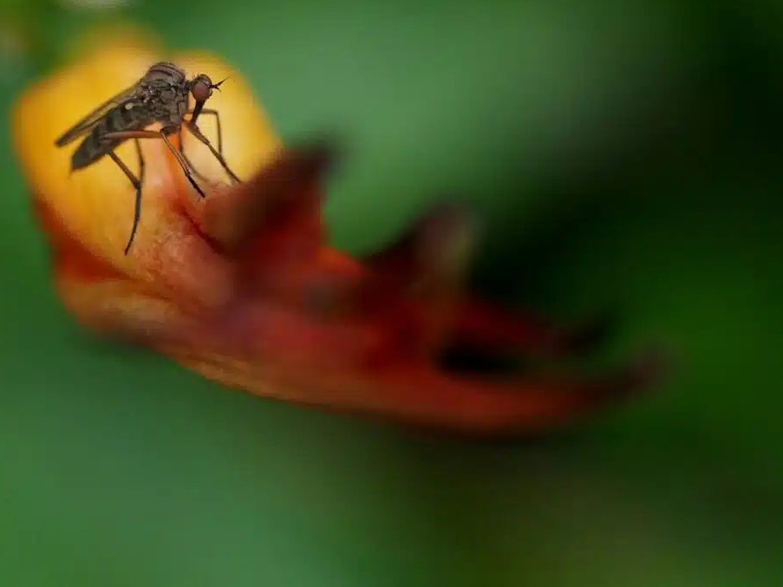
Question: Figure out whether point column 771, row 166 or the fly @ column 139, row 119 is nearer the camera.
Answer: fly @ column 139, row 119

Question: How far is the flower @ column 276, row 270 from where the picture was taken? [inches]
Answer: 1.7

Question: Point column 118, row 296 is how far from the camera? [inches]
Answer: 1.8

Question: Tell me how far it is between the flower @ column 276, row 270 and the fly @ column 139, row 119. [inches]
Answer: 0.2

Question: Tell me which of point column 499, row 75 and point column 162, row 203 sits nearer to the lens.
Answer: point column 162, row 203

